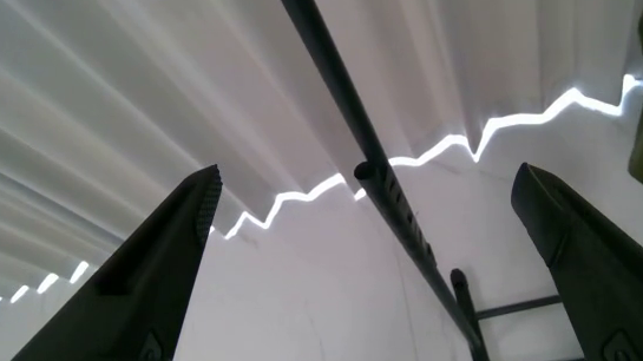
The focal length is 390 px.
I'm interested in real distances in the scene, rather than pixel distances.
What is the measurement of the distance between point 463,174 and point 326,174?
481 millimetres

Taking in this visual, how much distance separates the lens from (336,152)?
1.284 metres

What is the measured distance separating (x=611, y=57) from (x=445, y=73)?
0.454m

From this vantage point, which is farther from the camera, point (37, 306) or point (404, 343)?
point (37, 306)

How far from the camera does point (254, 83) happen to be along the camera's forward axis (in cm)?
110.0

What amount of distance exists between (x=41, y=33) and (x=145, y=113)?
0.299 meters

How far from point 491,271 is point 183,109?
39.14 inches

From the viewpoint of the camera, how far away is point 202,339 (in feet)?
4.282

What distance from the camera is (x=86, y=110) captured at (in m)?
1.111

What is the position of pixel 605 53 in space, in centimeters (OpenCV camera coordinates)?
(78.4, -35.0, 101.4)

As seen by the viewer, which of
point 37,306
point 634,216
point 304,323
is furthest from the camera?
point 37,306

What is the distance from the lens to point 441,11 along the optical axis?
3.072 feet

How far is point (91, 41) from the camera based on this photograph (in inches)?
38.34

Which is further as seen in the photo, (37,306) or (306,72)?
(37,306)

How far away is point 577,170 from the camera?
3.463 feet

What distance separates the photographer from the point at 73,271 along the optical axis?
172.3 cm

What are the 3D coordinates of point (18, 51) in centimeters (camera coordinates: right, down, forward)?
(-75.2, -32.1, 97.0)

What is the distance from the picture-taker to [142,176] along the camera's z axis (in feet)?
4.346

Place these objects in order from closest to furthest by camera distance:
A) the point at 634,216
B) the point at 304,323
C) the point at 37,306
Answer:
the point at 634,216 < the point at 304,323 < the point at 37,306

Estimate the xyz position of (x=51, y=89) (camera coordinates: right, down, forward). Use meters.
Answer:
(-0.729, -0.247, 1.051)

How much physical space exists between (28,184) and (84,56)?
558 mm

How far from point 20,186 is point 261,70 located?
918 mm

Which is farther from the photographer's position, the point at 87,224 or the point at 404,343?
the point at 87,224
